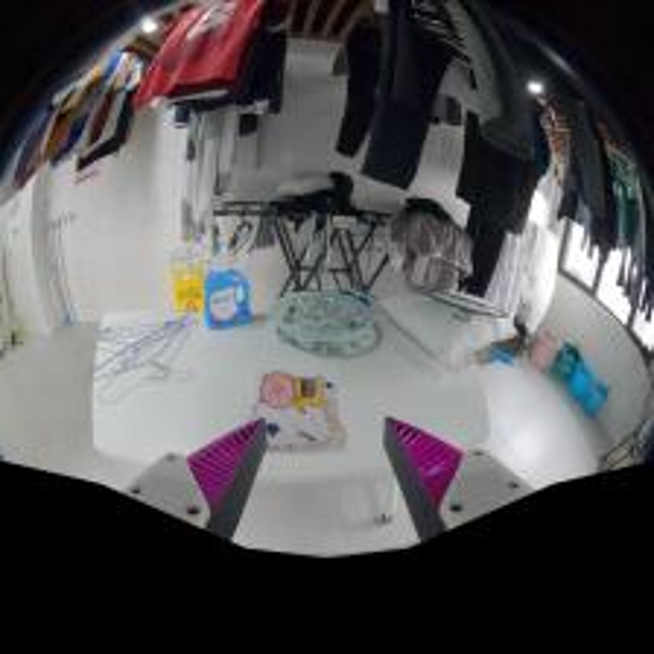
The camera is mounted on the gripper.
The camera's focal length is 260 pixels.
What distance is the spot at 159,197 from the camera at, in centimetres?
136.2 centimetres

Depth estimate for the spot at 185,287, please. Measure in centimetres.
155.6 centimetres

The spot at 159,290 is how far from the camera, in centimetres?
172.7 centimetres

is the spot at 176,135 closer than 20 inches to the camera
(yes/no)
no

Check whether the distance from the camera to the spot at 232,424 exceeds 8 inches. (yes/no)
yes

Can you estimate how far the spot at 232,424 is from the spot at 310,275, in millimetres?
1057 millimetres

